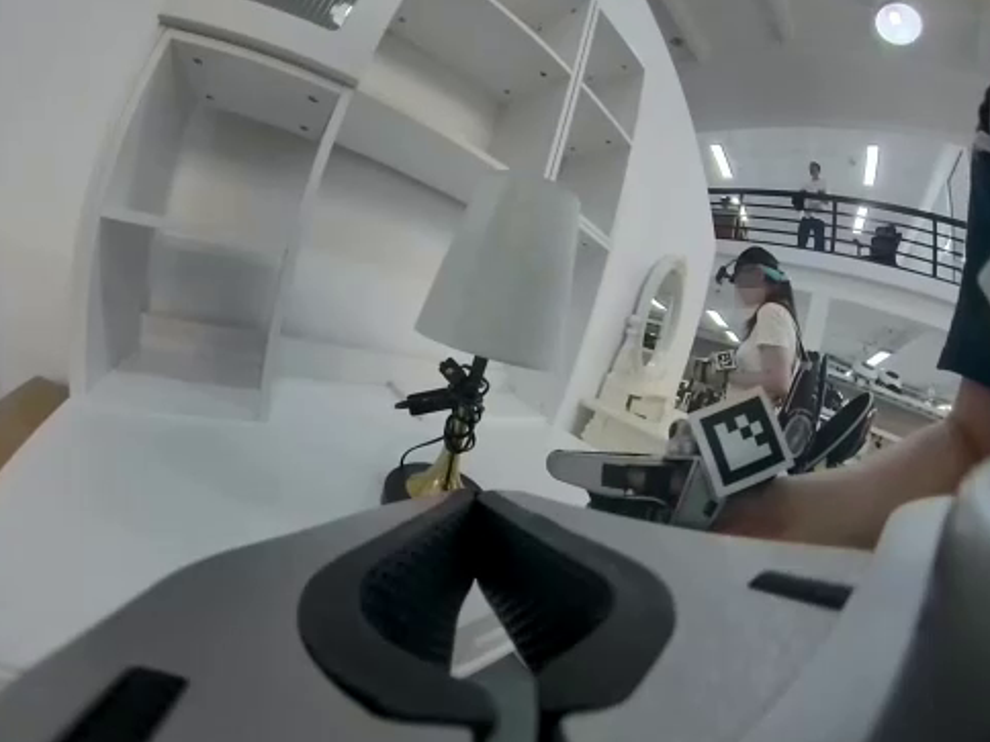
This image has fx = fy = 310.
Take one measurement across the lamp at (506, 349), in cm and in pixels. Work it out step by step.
Actual size ≈ 13.4 cm
Opposite edges: (417, 329), (556, 360)
Size in the image = sqrt((556 - 417)^2 + (360 - 329)^2) = 142 px
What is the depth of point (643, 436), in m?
1.096
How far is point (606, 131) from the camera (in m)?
0.693
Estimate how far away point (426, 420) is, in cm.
61.3
